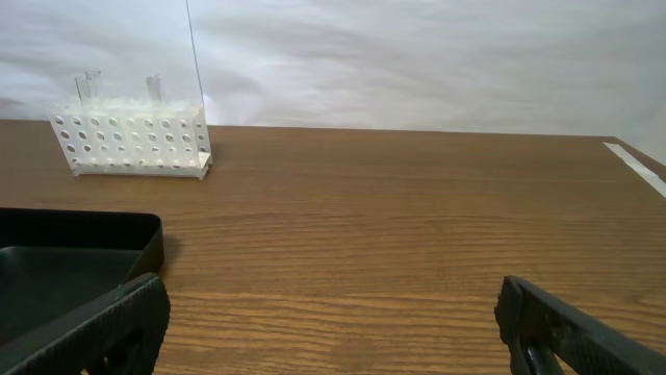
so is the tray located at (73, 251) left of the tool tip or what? yep
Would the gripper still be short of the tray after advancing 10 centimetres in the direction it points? yep
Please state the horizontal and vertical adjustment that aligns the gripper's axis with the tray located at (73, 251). left 26.3 centimetres, down 14.1 centimetres
